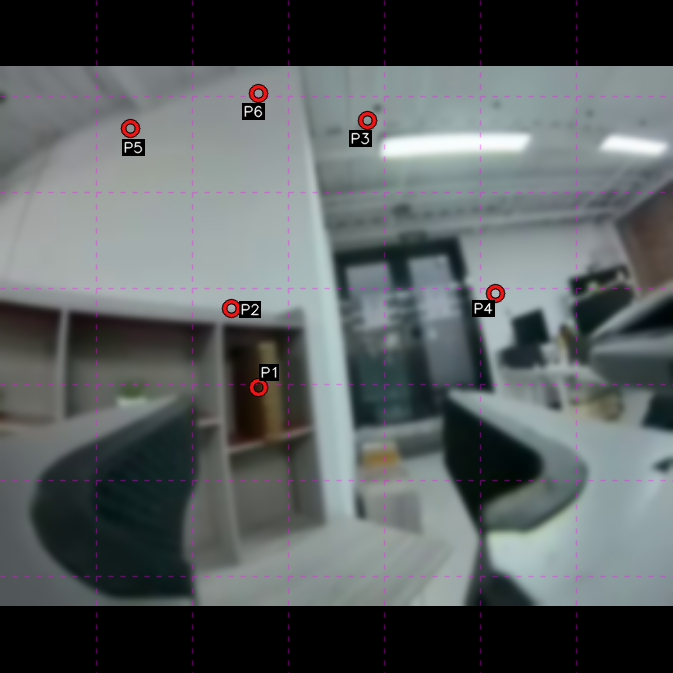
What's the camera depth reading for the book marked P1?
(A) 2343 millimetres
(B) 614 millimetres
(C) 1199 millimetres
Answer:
B
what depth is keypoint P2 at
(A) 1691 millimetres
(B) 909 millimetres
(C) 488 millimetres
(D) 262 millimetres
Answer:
B
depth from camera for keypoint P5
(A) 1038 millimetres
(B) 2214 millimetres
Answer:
A
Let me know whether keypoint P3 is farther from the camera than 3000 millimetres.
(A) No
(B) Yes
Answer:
A
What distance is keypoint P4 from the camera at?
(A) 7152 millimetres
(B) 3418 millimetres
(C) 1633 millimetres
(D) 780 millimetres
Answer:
B
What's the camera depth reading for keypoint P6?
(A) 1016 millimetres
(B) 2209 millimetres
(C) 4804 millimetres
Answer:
A
